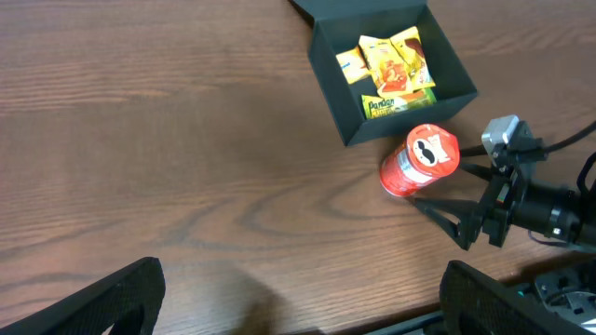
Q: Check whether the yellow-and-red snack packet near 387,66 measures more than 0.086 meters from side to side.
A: No
